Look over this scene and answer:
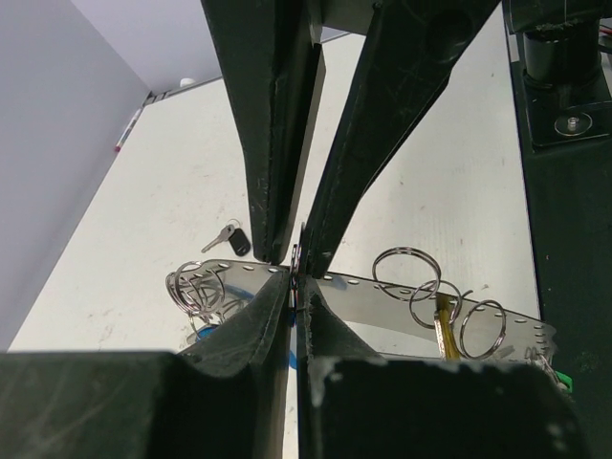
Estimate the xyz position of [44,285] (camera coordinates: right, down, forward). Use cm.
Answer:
(-43.6, 9.3, 68.6)

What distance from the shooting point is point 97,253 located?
648 millimetres

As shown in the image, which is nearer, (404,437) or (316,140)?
(404,437)

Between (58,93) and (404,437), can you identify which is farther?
(58,93)

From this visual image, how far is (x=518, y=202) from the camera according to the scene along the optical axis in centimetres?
37.1

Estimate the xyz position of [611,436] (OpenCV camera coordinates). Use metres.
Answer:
(0.191, 0.129, 0.252)

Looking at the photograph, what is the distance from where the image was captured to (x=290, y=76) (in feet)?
0.313

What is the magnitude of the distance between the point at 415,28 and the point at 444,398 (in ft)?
0.229

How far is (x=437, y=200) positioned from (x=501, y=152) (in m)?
0.080

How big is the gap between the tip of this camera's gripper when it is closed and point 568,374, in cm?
24.1

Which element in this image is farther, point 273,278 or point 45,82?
point 45,82

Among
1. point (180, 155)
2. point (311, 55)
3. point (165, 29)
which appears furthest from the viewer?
point (165, 29)

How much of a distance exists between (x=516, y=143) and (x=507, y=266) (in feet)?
0.453

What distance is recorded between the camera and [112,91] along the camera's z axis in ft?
2.879

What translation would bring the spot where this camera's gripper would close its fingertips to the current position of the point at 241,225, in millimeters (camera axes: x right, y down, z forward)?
(-78, -24, 380)

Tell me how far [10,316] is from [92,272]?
0.563ft

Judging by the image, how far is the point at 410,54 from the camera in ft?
0.266

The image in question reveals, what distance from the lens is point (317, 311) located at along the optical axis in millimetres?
105

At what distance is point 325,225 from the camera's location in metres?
0.113

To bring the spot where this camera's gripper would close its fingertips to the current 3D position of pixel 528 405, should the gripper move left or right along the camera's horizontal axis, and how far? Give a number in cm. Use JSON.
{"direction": "right", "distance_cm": 2.1}

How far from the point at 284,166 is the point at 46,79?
83.0 cm

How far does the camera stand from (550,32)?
0.370m

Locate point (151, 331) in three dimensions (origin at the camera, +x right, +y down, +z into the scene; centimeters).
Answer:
(-18.5, 12.2, 49.6)

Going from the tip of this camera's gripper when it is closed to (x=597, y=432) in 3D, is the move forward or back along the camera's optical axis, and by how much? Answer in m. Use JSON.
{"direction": "forward", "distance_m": 0.106}

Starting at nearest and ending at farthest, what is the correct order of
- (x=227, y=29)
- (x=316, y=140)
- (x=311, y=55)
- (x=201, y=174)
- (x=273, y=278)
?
1. (x=227, y=29)
2. (x=311, y=55)
3. (x=273, y=278)
4. (x=316, y=140)
5. (x=201, y=174)

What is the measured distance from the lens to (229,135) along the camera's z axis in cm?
66.5

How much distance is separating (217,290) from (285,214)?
0.201ft
